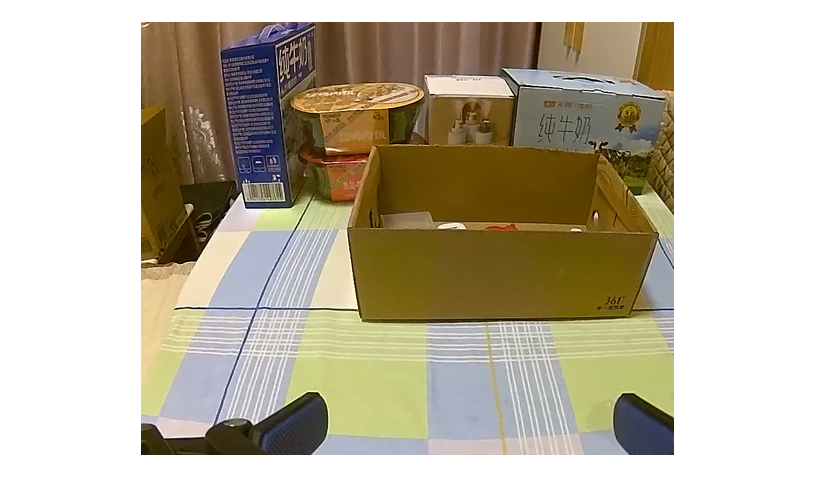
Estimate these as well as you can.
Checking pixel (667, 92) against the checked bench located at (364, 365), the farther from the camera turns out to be pixel (667, 92).
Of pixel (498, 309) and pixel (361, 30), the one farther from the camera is pixel (361, 30).
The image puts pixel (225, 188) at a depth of 171 cm.
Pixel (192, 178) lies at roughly 180 cm from the camera.
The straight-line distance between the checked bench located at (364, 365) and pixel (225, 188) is 149 cm.
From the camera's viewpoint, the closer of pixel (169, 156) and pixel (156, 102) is pixel (169, 156).
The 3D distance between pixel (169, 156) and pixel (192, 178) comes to 60 cm.
